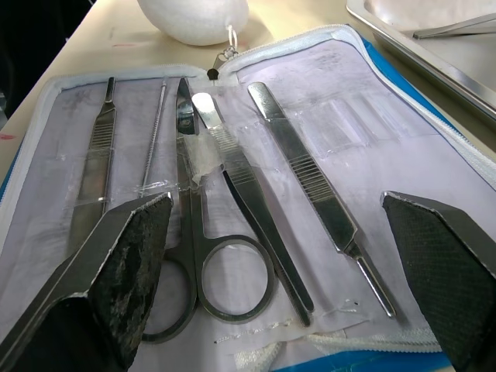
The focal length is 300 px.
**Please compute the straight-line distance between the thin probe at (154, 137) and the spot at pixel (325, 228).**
Approximately 7.8 cm

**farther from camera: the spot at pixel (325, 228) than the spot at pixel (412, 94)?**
No

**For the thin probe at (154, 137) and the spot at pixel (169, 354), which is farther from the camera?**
The thin probe at (154, 137)

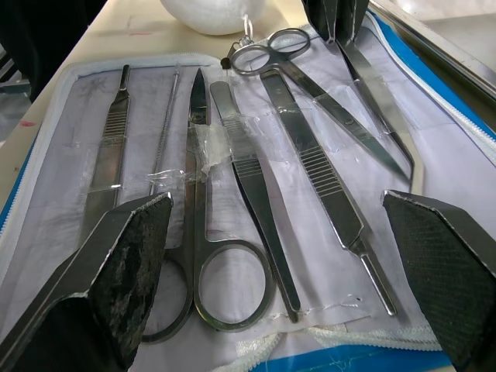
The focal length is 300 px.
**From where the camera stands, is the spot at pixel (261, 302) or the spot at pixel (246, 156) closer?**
The spot at pixel (261, 302)

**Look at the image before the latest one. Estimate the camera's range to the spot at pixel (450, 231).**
Approximately 6.5 cm

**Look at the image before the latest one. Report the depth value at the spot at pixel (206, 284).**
Approximately 8.6 cm

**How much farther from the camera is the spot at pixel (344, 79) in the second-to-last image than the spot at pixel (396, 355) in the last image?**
7.8 cm

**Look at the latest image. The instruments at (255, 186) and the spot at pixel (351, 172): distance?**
Approximately 3.4 cm

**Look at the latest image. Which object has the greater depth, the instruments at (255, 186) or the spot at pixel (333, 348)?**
The instruments at (255, 186)

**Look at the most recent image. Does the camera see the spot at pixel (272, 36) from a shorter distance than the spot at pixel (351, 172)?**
No

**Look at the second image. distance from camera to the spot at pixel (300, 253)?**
Approximately 9.0 cm

